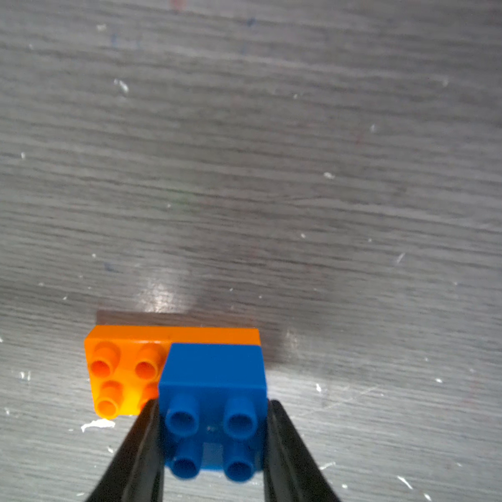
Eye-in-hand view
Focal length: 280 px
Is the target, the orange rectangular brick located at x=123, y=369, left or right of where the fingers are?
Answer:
For the orange rectangular brick located at x=123, y=369, it's left.
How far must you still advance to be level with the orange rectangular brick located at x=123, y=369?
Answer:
Around 0.8 cm to go.
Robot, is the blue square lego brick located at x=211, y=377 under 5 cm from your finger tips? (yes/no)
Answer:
yes
